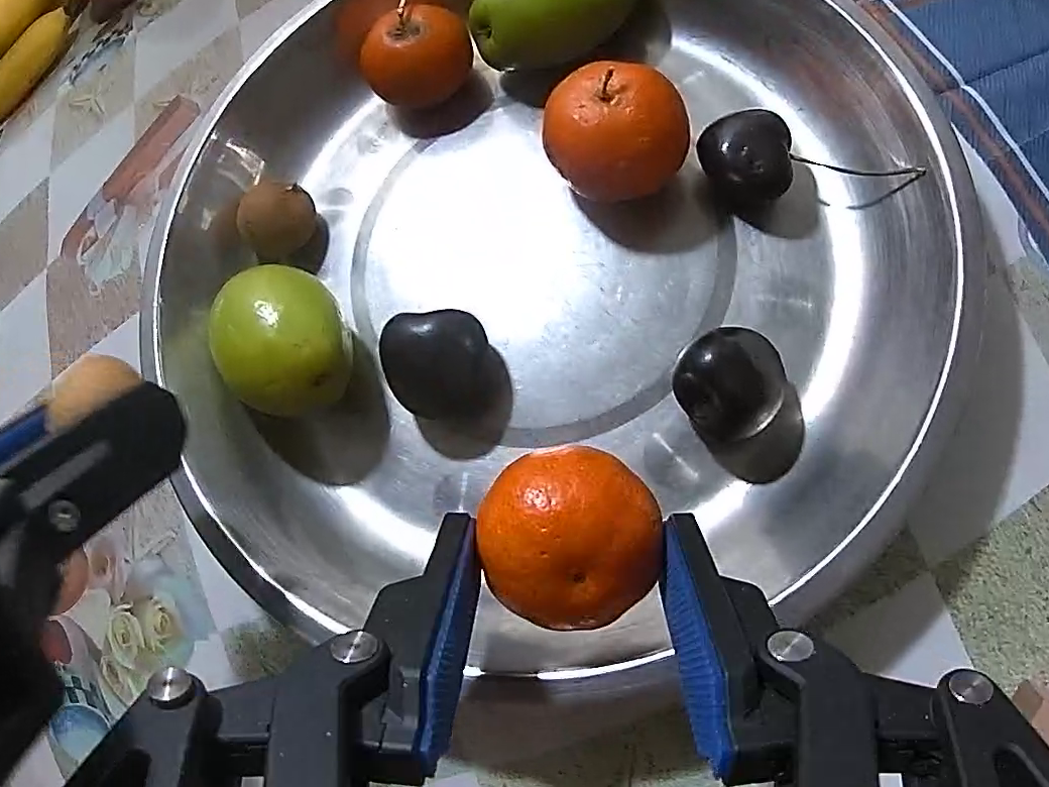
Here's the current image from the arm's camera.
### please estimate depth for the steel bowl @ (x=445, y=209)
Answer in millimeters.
About 184 mm.

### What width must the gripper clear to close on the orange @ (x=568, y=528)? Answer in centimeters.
My estimate is 3.4 cm.

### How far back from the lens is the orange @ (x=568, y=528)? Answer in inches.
4.2 in.

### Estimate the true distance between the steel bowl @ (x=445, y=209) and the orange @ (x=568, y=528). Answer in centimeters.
About 11.6 cm apart.

